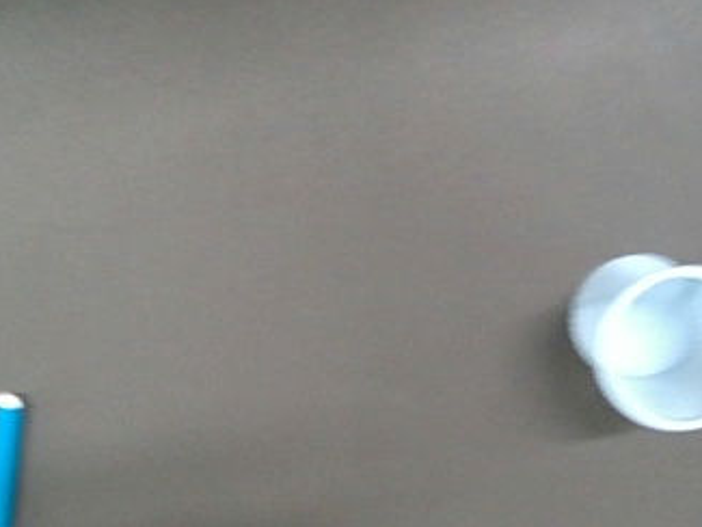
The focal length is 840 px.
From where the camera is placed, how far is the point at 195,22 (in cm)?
52.8

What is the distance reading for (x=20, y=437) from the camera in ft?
1.85

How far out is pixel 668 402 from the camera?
0.48 meters

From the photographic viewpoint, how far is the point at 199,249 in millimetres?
545

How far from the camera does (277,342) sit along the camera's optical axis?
0.55 meters

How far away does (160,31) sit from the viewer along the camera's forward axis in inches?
20.87

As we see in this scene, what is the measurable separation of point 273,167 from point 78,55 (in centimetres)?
14.1

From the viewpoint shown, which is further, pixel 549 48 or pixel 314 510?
pixel 314 510

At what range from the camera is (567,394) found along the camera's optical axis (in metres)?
0.55

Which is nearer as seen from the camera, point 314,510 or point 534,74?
point 534,74

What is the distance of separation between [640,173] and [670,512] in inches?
8.99

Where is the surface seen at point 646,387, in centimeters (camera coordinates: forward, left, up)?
(51.3, -18.4, -7.7)

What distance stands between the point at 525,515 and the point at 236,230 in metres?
0.27

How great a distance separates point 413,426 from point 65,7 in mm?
348

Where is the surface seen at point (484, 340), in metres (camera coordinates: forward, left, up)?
(0.543, -0.087, -0.050)

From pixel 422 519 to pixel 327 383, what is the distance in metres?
0.11

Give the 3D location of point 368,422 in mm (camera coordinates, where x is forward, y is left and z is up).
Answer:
(553, -12, -106)

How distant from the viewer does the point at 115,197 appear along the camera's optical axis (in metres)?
0.54

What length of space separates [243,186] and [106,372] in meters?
0.15

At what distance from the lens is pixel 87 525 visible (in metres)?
0.57

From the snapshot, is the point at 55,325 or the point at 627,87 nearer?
the point at 627,87
